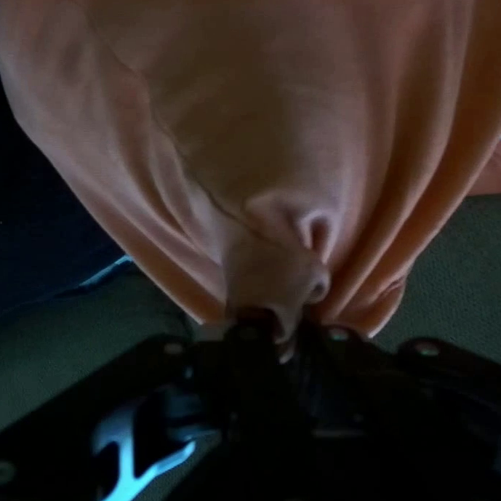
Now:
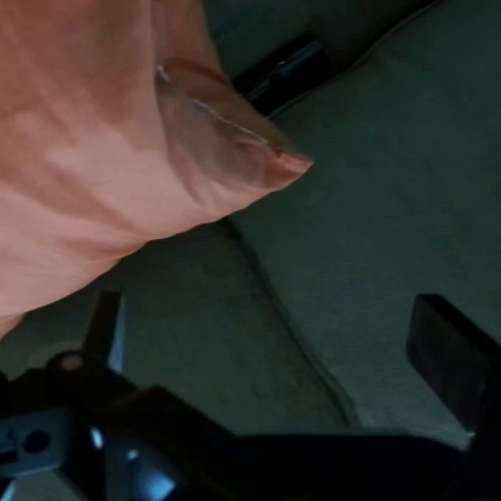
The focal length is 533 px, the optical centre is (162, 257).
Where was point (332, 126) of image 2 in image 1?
hidden
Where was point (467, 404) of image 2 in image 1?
on the gripper
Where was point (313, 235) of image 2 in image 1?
hidden
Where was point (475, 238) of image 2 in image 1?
hidden
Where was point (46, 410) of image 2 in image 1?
on the gripper
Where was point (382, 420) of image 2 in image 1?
out of view
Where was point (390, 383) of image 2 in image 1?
out of view
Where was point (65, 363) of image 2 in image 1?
on the gripper
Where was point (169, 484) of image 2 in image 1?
on the gripper
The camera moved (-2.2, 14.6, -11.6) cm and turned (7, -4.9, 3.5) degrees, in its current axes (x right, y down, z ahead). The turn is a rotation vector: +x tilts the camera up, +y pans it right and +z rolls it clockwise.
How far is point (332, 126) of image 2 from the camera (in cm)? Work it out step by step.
Same point in image 1: hidden, so can't triangulate
Estimated depth ≈ 56.7 cm
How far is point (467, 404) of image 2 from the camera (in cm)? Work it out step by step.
Same point in image 1: it moves with the camera, so can't triangulate
Estimated depth ≈ 13.1 cm
